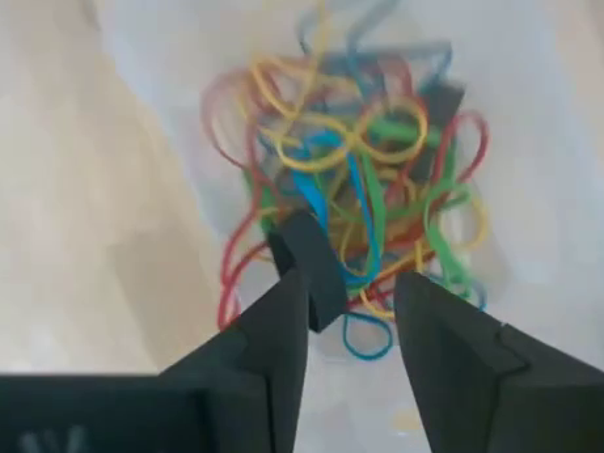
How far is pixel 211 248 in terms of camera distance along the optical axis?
0.23 metres

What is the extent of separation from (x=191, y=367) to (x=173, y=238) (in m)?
0.18

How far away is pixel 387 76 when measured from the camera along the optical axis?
0.21m

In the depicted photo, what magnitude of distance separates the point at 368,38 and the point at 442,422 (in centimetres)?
19.0

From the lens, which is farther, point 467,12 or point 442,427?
point 467,12

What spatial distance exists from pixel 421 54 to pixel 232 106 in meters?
0.10

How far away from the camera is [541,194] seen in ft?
0.71

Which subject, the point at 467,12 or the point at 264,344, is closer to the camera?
the point at 264,344

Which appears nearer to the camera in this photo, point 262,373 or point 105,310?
point 262,373

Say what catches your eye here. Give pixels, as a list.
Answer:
- rubber bands (351, 160)

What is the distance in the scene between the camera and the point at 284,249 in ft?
0.61

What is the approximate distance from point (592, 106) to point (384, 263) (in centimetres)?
13.2

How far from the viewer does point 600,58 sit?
21.1 cm

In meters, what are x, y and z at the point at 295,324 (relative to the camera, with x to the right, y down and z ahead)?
(-0.002, 0.022, 0.096)

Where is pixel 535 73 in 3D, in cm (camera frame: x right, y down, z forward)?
(11.7, -7.7, 21.3)

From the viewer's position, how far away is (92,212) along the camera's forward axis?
232mm

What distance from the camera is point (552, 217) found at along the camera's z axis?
8.61 inches

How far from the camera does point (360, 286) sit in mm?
202
